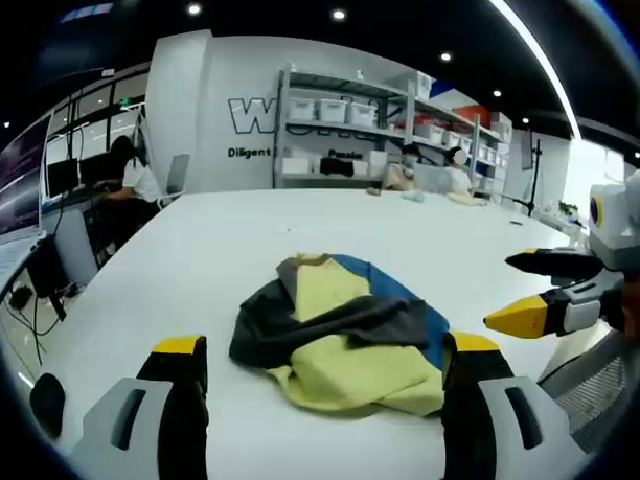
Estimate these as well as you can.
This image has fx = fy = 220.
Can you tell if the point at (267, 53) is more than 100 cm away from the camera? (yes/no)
Yes
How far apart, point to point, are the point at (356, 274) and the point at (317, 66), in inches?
117.0 in
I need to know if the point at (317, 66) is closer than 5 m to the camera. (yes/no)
Yes
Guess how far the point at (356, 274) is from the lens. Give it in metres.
0.398 m
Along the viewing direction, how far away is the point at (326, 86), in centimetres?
220.6 cm
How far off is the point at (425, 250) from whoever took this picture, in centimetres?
52.1 cm
